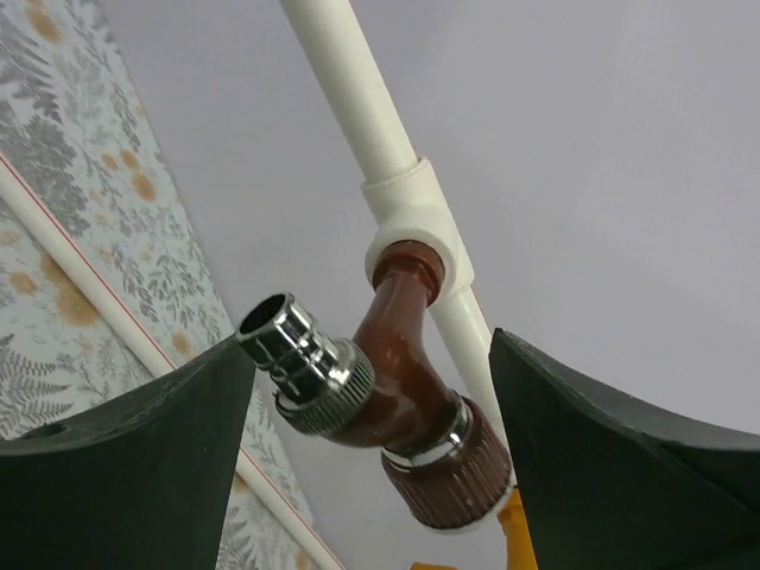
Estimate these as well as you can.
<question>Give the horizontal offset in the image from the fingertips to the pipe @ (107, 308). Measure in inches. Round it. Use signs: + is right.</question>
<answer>-11</answer>
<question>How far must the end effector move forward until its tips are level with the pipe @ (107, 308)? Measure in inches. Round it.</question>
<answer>8</answer>
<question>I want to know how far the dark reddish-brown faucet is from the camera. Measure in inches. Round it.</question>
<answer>4</answer>
